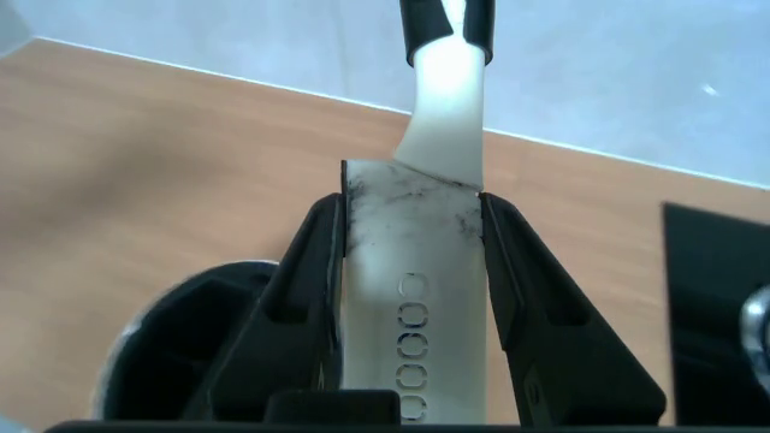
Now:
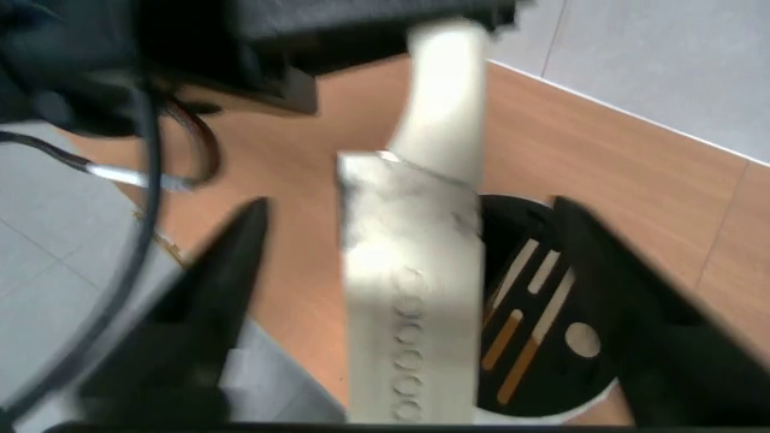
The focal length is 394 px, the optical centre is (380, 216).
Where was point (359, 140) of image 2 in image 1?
[174, 203]
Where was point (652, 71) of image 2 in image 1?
hidden
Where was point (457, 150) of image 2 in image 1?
moved
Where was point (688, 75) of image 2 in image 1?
hidden
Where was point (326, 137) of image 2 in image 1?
[138, 208]
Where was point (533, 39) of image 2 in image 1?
[327, 69]
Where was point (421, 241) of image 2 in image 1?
moved
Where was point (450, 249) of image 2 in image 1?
moved
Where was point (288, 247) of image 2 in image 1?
[99, 344]
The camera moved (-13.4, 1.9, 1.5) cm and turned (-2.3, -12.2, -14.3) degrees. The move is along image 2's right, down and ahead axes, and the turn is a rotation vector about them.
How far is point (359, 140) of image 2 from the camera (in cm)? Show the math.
In image 1: (174, 203)
Lens distortion: small
With the camera's turn undone = (174, 203) rotated by (2.3, 12.2, 14.3) degrees = (281, 152)
Shift in x = 281 - 359 = -78 px
Pixels from centre = 281 - 380 = -99 px
Depth = (focal length * move right - pixels from centre * move ahead) / shift = (394 * (-13.4) - (-99) * 1.5) / (-78) = (-5279.6 - (-148.5)) / (-78) = -5131.1 / (-78) = 65.8 cm
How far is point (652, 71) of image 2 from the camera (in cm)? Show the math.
In image 1: hidden, so can't triangulate
Depth by eye ≈ 56.0 cm
